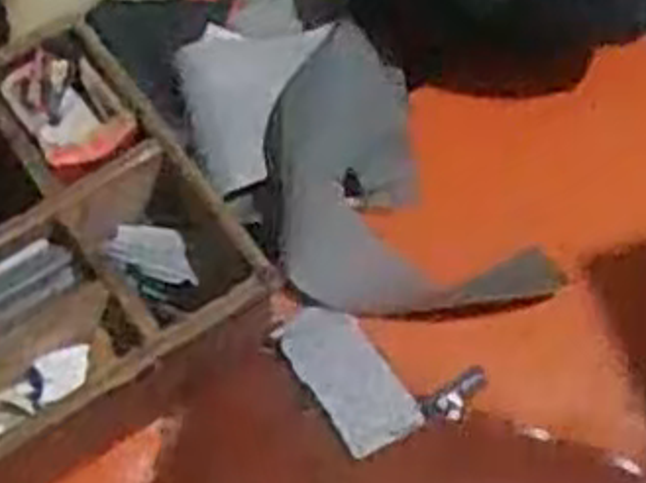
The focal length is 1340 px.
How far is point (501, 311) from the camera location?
0.79 meters

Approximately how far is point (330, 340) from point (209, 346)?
7.3cm

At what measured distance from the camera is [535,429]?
2.529 ft

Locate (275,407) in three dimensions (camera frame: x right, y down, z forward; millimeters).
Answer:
(-27, 95, 771)

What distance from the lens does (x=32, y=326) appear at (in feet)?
2.40

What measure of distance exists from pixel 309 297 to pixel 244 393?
0.07 meters

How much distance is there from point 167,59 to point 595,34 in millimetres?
264

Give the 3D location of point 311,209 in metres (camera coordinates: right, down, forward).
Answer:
(-0.007, -0.019, 0.801)

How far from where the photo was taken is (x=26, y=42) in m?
0.79

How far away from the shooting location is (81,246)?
73.5 centimetres

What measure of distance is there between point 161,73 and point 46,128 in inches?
3.52

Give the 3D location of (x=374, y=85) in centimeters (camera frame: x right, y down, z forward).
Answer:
(3.2, -9.8, 84.1)

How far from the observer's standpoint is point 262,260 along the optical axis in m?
0.74

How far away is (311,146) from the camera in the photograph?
82.5cm

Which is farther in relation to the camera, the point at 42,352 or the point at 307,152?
the point at 307,152

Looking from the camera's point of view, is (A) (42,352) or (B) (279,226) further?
(B) (279,226)

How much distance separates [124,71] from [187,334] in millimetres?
170

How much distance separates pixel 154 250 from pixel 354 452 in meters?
0.16

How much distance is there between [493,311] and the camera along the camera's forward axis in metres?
0.79

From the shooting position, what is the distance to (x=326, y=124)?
827mm

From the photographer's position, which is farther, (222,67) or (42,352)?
(222,67)
